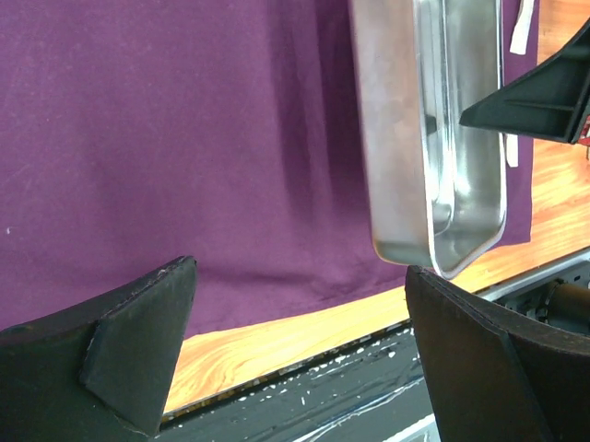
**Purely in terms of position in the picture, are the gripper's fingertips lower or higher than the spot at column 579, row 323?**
Higher.

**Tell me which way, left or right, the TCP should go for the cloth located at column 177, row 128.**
Left.

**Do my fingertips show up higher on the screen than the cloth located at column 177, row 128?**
No.

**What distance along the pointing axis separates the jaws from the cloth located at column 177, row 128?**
121 millimeters.

